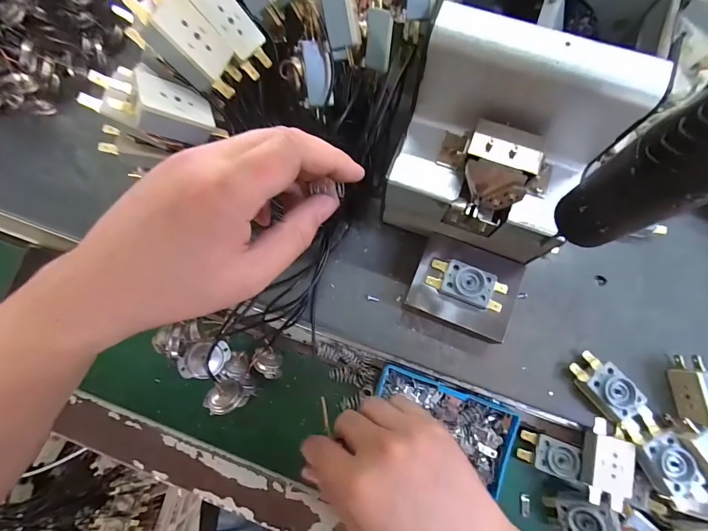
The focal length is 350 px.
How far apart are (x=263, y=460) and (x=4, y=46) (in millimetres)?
440

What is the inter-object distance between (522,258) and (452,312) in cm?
7.1

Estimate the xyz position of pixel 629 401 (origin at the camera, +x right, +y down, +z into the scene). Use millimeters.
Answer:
(204, 100, 258)

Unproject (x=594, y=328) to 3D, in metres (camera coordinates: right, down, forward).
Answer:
(0.201, 0.053, 0.292)

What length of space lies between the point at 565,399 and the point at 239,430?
0.909ft

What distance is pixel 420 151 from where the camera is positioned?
246 mm

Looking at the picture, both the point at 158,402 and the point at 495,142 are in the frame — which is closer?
the point at 495,142

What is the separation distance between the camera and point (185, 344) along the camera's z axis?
260mm

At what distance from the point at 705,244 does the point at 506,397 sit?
0.718 feet

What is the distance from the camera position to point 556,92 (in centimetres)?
19.6

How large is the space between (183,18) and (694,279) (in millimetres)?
420

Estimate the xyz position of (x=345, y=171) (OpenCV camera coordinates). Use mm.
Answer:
(-4, -47, 174)

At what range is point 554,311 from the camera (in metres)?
0.297

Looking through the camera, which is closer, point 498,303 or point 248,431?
point 498,303

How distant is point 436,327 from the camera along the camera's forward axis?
29.7cm

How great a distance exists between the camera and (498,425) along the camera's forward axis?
11.39 inches

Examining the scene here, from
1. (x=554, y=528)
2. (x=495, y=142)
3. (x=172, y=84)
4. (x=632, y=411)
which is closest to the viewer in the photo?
(x=172, y=84)

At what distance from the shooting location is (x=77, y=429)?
30.9cm

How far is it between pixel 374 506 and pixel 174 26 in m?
0.273

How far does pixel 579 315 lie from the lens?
0.295 meters

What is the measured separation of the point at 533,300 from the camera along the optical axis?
30.1cm

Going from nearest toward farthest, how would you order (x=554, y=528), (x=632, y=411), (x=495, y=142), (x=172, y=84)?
(x=172, y=84)
(x=495, y=142)
(x=632, y=411)
(x=554, y=528)
